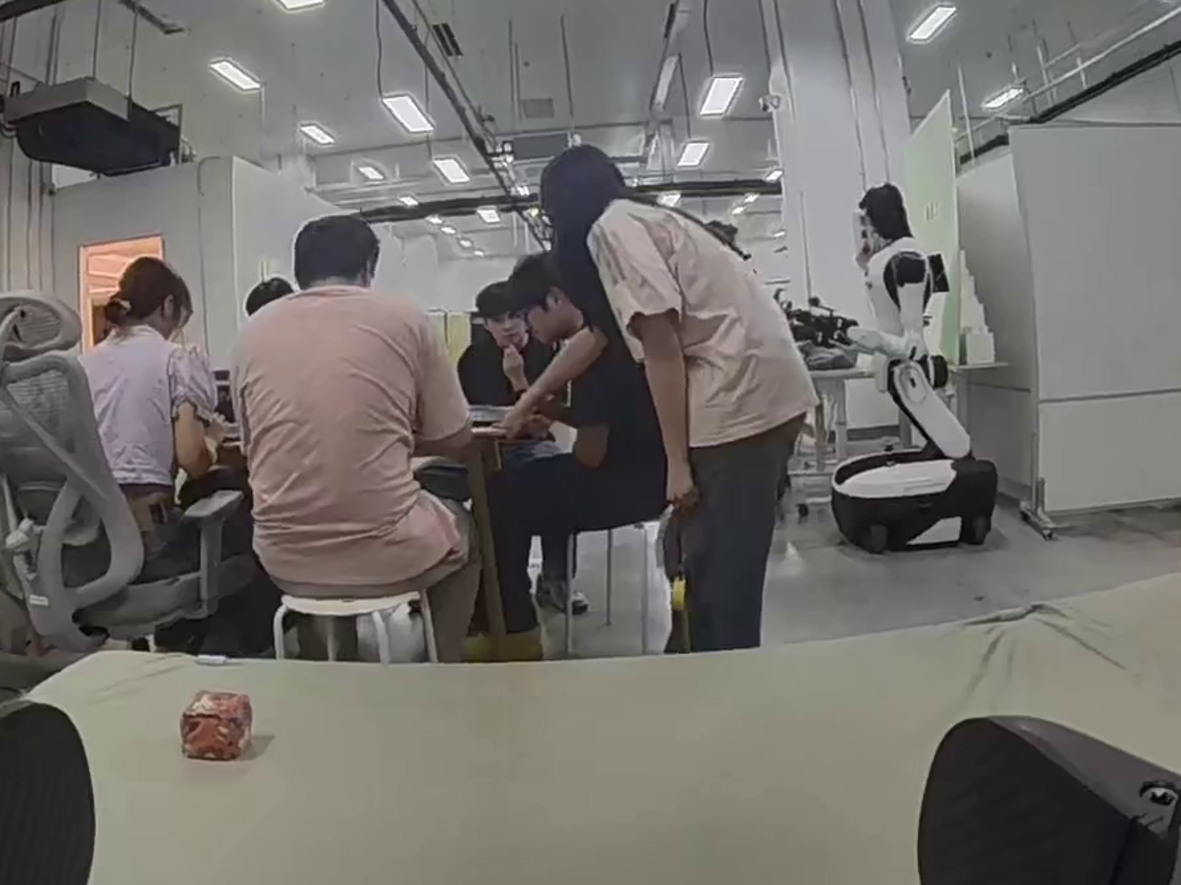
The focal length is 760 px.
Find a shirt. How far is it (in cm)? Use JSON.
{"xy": [344, 380], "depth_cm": 149.2}
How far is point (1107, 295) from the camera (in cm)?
259.7
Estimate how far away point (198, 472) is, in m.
1.765
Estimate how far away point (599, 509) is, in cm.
208.6
